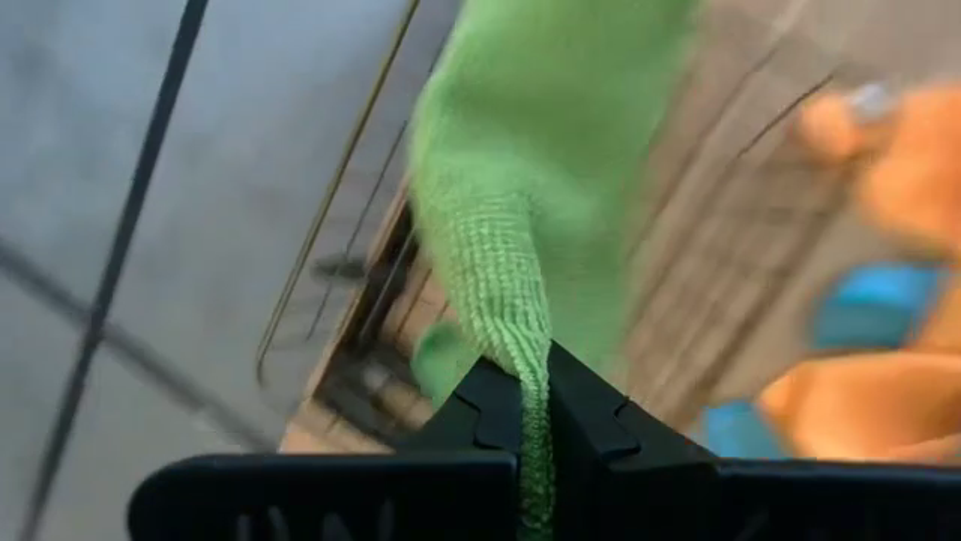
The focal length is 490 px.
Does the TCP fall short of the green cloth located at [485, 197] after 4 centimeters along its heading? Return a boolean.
false

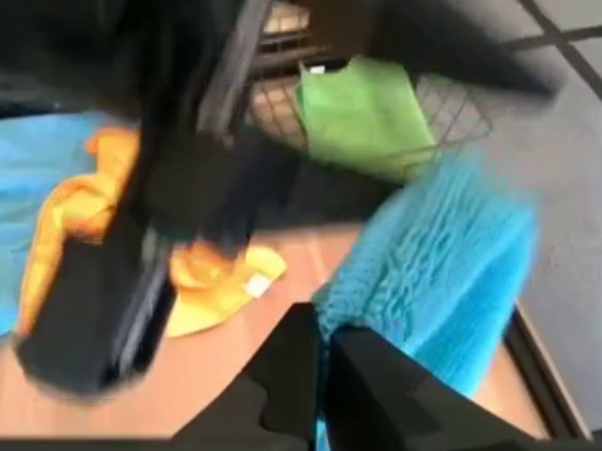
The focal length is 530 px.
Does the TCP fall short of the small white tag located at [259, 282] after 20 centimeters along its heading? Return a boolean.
true

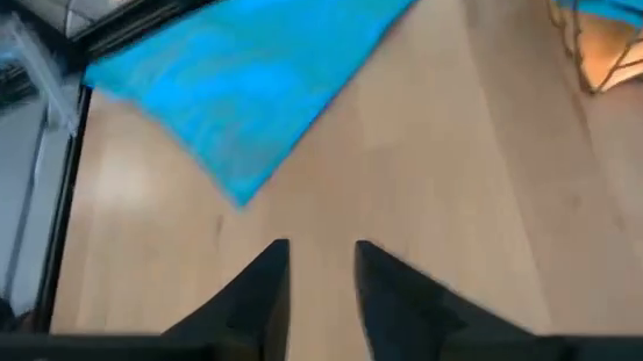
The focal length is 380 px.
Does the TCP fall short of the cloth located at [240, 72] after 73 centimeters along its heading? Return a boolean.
false

